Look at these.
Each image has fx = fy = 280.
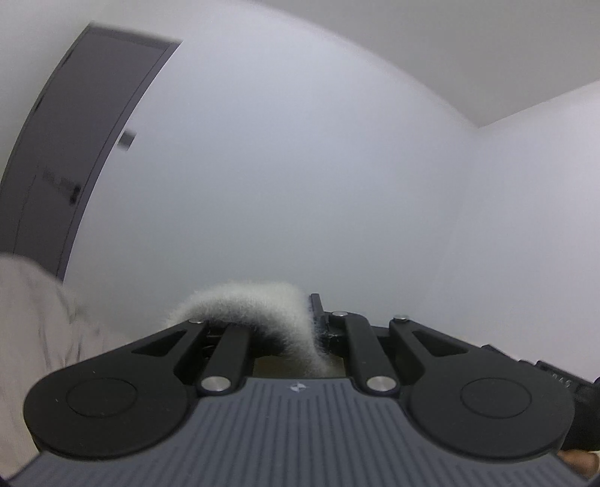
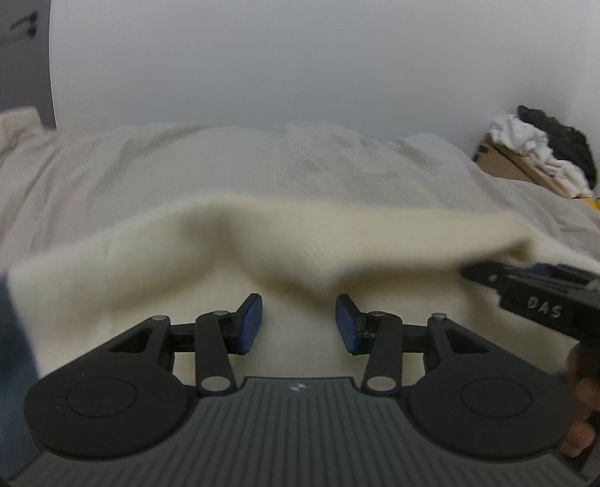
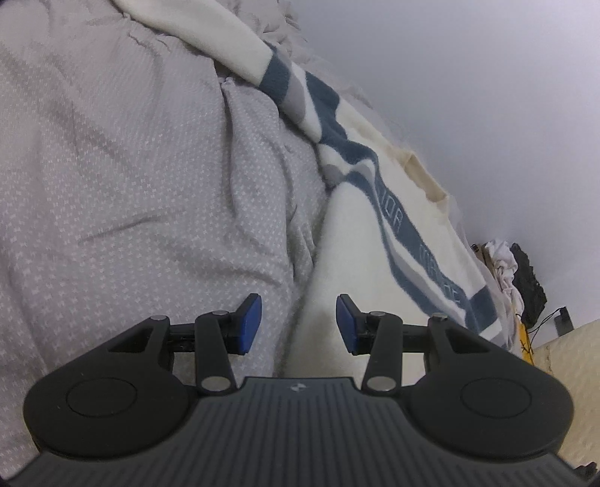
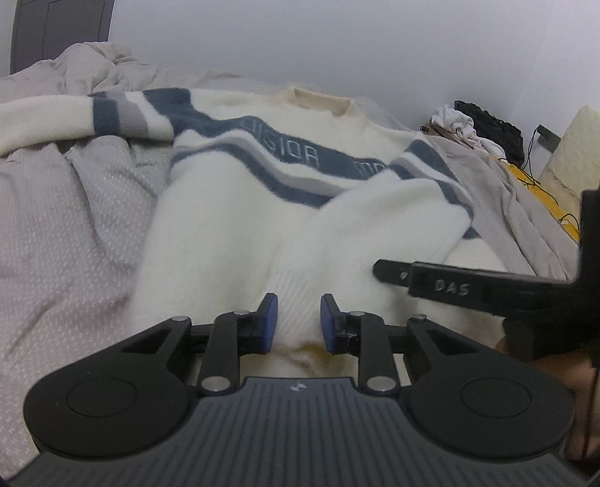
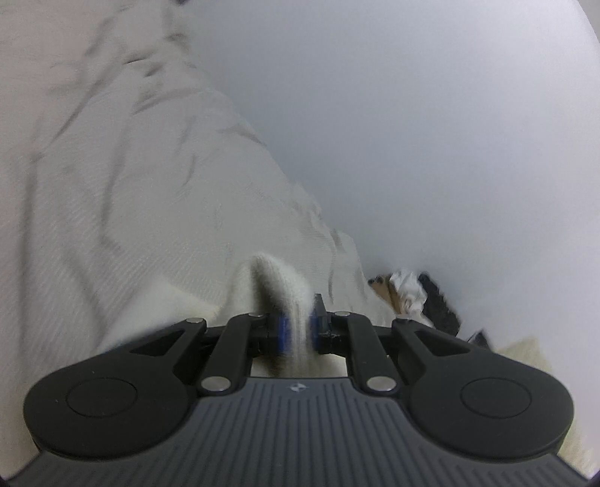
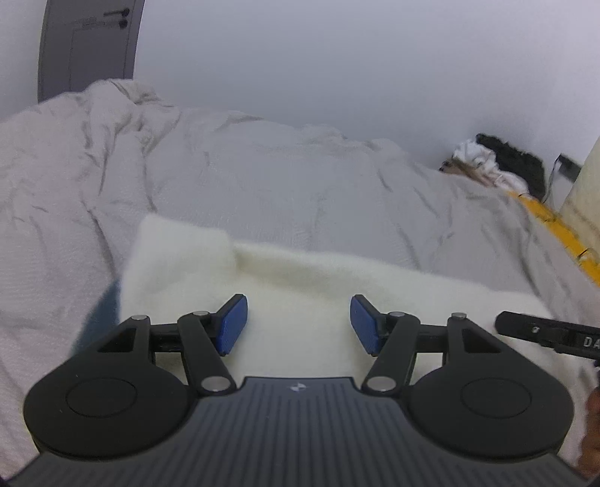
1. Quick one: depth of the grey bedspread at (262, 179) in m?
0.46 m
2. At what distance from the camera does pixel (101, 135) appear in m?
0.43 m
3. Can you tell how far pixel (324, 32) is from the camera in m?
0.95 m
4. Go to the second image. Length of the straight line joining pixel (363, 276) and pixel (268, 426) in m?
0.11 m
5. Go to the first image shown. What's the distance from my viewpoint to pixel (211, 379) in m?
0.06 m
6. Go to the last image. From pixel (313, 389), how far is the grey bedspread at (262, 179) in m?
0.43 m
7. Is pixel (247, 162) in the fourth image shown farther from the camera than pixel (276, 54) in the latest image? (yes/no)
no
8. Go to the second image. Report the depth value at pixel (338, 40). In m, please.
0.63 m
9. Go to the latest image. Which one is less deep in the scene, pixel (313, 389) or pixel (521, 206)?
pixel (313, 389)
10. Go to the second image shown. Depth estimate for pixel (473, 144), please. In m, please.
0.81 m
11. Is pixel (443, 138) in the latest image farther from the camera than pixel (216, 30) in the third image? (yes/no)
yes
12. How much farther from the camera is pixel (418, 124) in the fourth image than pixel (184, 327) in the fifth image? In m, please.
1.11 m
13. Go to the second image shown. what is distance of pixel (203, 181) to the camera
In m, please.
0.29 m
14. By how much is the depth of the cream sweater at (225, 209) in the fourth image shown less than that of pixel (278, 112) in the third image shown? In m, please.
0.12 m
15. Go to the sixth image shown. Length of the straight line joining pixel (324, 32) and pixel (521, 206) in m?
1.00 m
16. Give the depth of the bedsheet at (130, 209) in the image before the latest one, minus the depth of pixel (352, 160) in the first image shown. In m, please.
-1.25 m
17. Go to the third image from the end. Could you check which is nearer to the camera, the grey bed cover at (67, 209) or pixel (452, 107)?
the grey bed cover at (67, 209)
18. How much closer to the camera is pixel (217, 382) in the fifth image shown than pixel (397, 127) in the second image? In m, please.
0.73 m
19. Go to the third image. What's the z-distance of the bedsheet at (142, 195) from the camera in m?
0.17 m
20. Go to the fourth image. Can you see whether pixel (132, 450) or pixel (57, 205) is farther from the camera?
pixel (57, 205)
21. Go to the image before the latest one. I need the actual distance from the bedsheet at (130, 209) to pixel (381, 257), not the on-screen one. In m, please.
1.20 m
